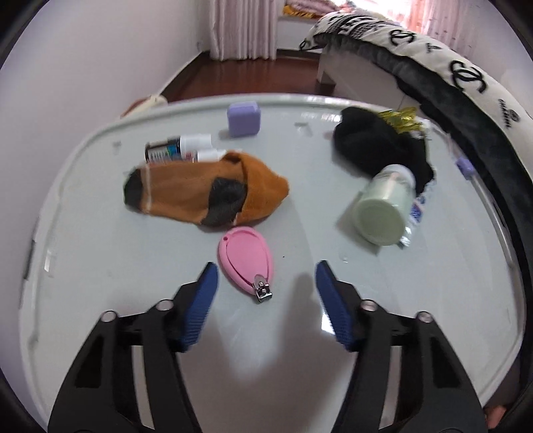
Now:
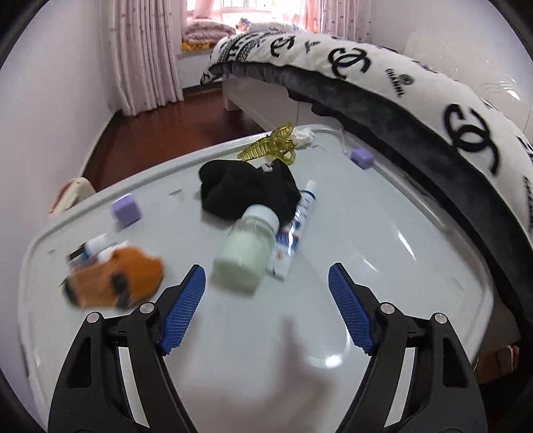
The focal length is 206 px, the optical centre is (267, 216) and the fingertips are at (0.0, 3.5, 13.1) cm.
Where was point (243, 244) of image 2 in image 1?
[398, 194]
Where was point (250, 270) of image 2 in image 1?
[402, 221]
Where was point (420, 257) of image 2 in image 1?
[494, 279]
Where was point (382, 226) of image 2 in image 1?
[475, 236]
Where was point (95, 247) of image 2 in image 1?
[192, 144]
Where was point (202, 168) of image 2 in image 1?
[345, 110]
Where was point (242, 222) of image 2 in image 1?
[391, 174]
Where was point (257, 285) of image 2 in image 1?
[392, 241]
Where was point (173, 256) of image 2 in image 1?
[295, 185]
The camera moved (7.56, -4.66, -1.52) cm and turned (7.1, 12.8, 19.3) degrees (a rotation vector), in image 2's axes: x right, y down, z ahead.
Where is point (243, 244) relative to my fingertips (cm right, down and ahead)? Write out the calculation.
In image 1: (398, 194)
Lens distortion: too large to triangulate
Estimated depth ≈ 16.2 cm
Right of the camera = (x - centre x) · depth / focal length = (243 - 267) · 16.2 / 206 = -1.9 cm
Down from the camera = (y - centre y) · depth / focal length = (244 - 216) · 16.2 / 206 = 2.2 cm
From the fingertips = (right, down, depth) - fingertips = (-1.9, 2.2, 16.2) - (0.0, 3.5, 13.1) = (-1.9, -1.3, 3.1) cm
Is that point where the fingertips would close? no
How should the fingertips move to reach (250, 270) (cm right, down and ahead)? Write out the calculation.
In image 1: (402, 221)
Lens distortion: too large to triangulate
Estimated depth ≈ 15.1 cm
Right of the camera ≈ -1.3 cm
Down from the camera ≈ 4.1 cm
From the fingertips = (right, down, depth) - fingertips = (-1.3, 4.1, 15.1) - (0.0, 3.5, 13.1) = (-1.3, 0.6, 2.0) cm
Is that point where the fingertips would close? no
